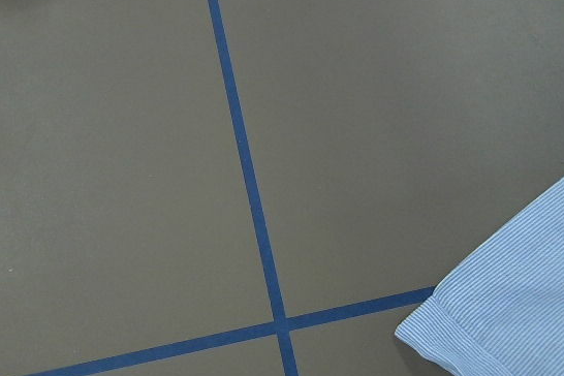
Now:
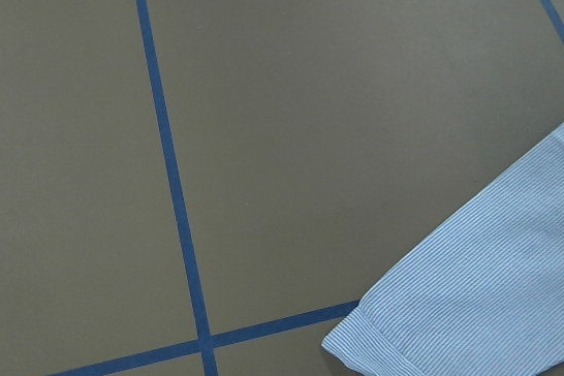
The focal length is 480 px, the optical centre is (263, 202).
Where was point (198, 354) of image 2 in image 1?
[274, 336]
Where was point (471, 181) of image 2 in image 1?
[555, 166]
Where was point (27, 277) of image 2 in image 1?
[107, 259]
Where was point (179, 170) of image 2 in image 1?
[250, 156]
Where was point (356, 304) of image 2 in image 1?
[431, 292]
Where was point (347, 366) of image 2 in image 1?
[422, 355]
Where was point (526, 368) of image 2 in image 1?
out of view
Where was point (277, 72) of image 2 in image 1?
[348, 56]
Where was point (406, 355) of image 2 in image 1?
[485, 346]
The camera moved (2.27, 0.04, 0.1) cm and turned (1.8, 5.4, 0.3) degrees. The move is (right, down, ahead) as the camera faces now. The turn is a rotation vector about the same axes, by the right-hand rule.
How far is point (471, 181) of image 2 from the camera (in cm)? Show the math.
In image 1: (555, 166)
Lens distortion: small
Without the rotation = (555, 166) rotated by (-1.8, -5.4, -0.3) degrees = (496, 181)
Disparity in x = 496 - 471 = 25 px
Pixels from centre = 496 - 263 = 233 px
Depth = (focal length · move right - pixels from centre · move ahead) / disparity = (480 · 2.27 - 233 · 0.1) / 25 = (1089.6 - 23.3) / 25 = 1066.3 / 25 = 42.7 cm
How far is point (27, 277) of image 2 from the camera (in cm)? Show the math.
In image 1: (107, 259)
Lens distortion: small
Without the rotation = (107, 259) rotated by (-1.8, -5.4, -0.3) degrees = (55, 278)
Disparity in x = 55 - 27 = 28 px
Pixels from centre = 55 - 263 = -208 px
Depth = (focal length · move right - pixels from centre · move ahead) / disparity = (480 · 2.27 - (-208) · 0.1) / 28 = (1089.6 - (-20.8)) / 28 = 1110.4 / 28 = 39.7 cm
